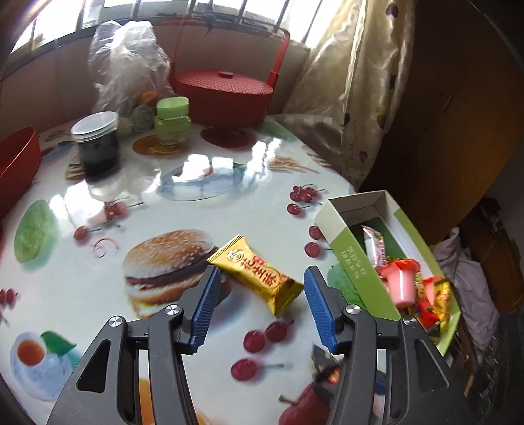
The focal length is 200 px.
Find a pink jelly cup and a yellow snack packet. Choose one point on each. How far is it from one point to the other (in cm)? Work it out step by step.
Pink jelly cup: at (399, 273), depth ≈ 16.3 cm
Yellow snack packet: at (235, 257), depth ≈ 16.8 cm
Offset in the image plane ≈ 16.4 cm
Depth offset = 16.8 − 16.3 = 0.5 cm
Total distance = √(offset in the image plane² + depth offset²) = √(16.4² + 0.5²) = 16.4 cm
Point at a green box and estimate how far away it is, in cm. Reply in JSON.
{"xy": [375, 210], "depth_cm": 29.2}
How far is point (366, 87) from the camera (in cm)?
47.4
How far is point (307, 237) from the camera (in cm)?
22.1
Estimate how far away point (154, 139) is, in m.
0.27
